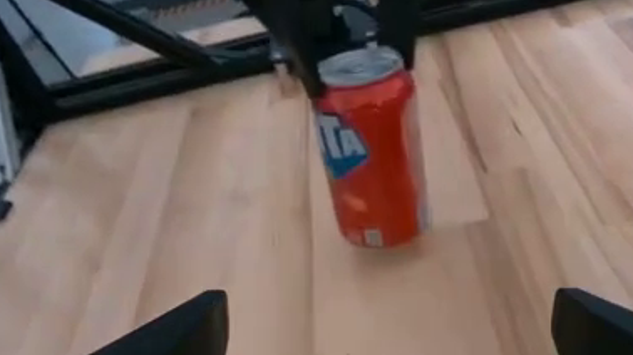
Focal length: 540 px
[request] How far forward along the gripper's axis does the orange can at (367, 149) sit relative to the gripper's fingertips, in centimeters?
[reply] Approximately 22.4 cm.
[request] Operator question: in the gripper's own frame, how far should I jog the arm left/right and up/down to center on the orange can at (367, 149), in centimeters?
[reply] 0.2 cm to the right / 2.2 cm down.
